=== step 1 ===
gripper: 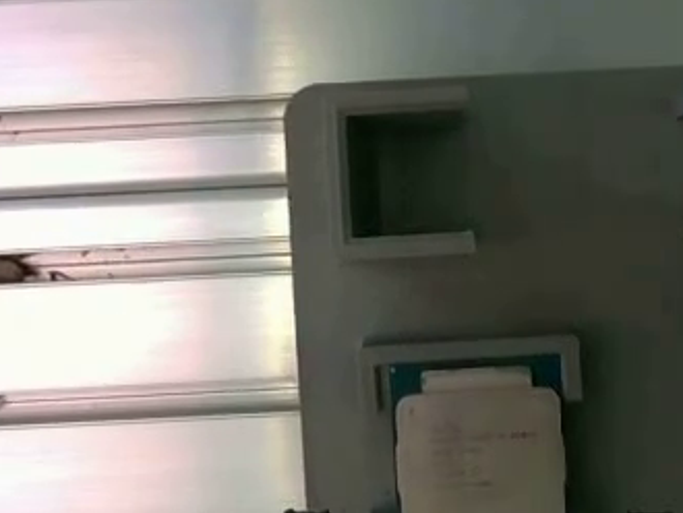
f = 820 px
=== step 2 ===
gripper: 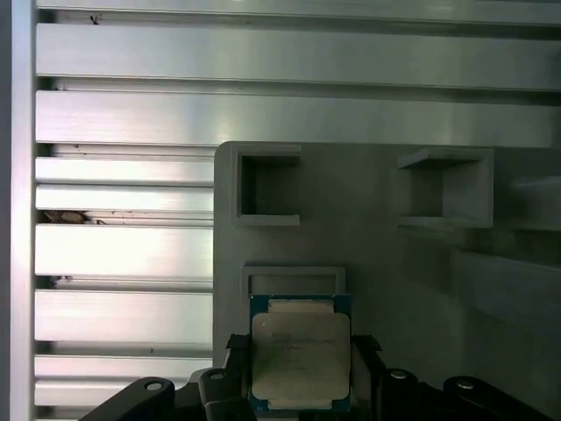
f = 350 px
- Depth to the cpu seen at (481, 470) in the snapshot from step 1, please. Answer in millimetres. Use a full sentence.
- From where the picture was taken, the cpu seen at (481, 470) in the snapshot from step 1 is about 210 millimeters away.
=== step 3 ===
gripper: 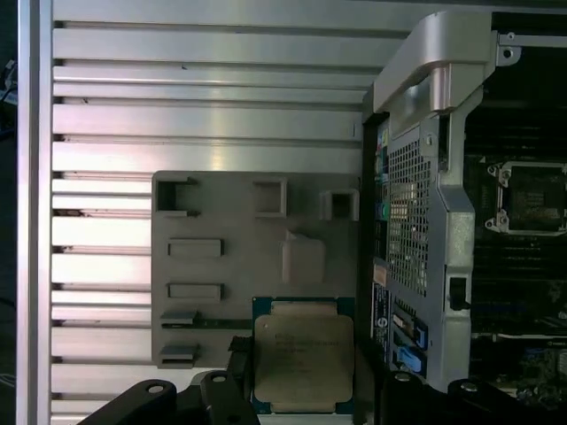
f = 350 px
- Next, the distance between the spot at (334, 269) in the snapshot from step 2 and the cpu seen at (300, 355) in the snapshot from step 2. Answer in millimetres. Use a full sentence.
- The real-world distance between the spot at (334, 269) in the snapshot from step 2 and the cpu seen at (300, 355) in the snapshot from step 2 is approximately 60 millimeters.
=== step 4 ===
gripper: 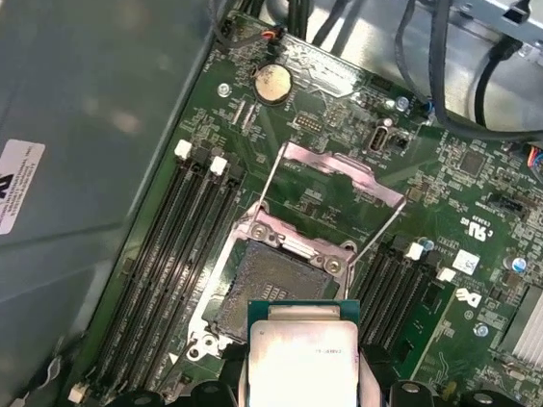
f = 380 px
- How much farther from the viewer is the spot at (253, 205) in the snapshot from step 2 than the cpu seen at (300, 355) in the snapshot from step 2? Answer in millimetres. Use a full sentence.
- The additional distance from the camera to the spot at (253, 205) in the snapshot from step 2, beyond the cpu seen at (300, 355) in the snapshot from step 2, is 49 millimeters.
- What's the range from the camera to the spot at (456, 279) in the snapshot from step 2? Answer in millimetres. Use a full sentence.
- The distance between the lens and the spot at (456, 279) in the snapshot from step 2 is 202 millimeters.
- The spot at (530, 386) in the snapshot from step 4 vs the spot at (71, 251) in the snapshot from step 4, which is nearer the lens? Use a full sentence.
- When the spot at (530, 386) in the snapshot from step 4 and the spot at (71, 251) in the snapshot from step 4 are compared by distance to the camera, the closer is the spot at (71, 251) in the snapshot from step 4.
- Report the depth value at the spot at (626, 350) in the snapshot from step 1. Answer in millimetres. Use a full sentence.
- The spot at (626, 350) in the snapshot from step 1 has a depth from the camera of 220 millimeters.
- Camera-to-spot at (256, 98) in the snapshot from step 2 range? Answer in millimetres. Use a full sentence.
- From the look of it, the spot at (256, 98) in the snapshot from step 2 is 204 millimeters from the camera.
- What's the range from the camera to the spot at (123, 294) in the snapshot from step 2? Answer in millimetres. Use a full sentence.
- The estimated depth of the spot at (123, 294) in the snapshot from step 2 from the camera is 206 millimeters.
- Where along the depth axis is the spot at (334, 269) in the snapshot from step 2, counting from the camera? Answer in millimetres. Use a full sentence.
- The distance from the camera to the spot at (334, 269) in the snapshot from step 2 is 191 millimeters.
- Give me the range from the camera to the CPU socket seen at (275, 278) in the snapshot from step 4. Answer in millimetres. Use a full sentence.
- Along the camera's viewing axis, the CPU socket seen at (275, 278) in the snapshot from step 4 is 219 millimeters out.
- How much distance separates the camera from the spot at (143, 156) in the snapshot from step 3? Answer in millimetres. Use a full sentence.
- From the look of it, the spot at (143, 156) in the snapshot from step 3 is 368 millimeters from the camera.
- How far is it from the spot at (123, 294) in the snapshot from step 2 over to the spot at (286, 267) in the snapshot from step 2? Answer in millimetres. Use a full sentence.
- The distance from the spot at (123, 294) in the snapshot from step 2 to the spot at (286, 267) in the snapshot from step 2 is 100 millimeters.
